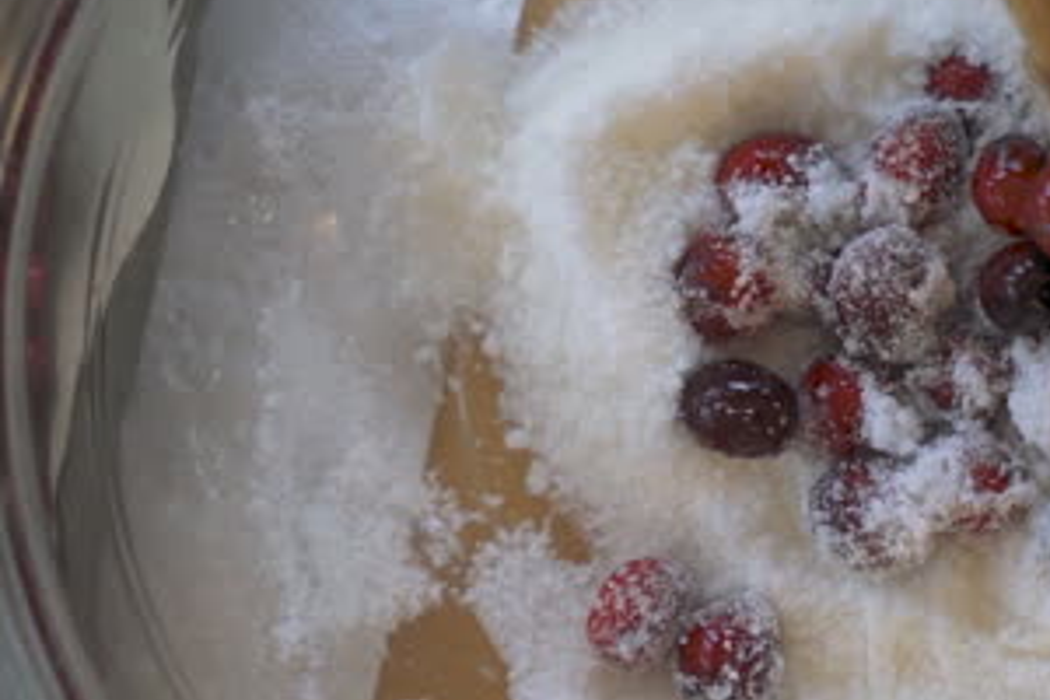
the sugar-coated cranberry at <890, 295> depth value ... 0.30m
